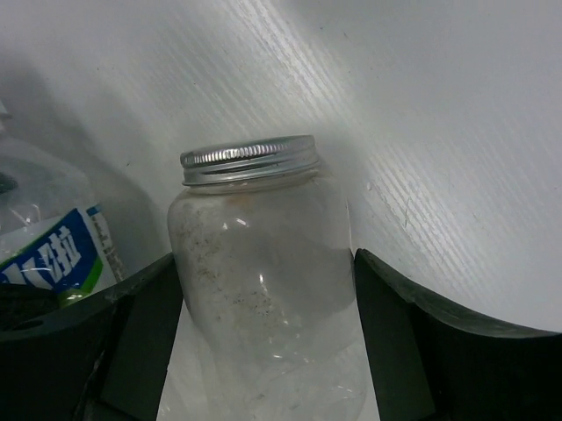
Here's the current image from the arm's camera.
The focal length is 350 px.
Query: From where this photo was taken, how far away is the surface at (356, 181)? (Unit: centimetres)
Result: approximately 17.1 cm
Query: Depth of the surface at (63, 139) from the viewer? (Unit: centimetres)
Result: approximately 18.1 cm
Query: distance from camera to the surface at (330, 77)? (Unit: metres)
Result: approximately 0.161 m
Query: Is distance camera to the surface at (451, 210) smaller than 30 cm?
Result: yes
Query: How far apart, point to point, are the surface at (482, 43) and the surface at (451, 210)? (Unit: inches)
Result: approximately 3.0 in
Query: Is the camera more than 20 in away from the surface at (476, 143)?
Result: no
